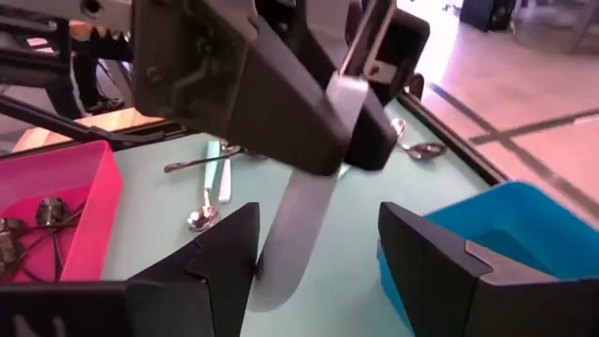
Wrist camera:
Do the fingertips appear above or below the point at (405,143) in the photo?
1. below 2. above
1. below
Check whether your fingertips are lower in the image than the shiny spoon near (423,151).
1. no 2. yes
2. yes
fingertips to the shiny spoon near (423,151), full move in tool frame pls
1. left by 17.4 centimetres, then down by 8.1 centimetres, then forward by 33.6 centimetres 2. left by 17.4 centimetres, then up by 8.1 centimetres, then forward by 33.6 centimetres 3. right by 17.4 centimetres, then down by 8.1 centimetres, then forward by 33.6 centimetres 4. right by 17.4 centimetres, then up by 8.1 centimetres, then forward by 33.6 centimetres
3. right by 17.4 centimetres, then down by 8.1 centimetres, then forward by 33.6 centimetres
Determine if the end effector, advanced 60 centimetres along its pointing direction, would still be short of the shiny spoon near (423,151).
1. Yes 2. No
2. No
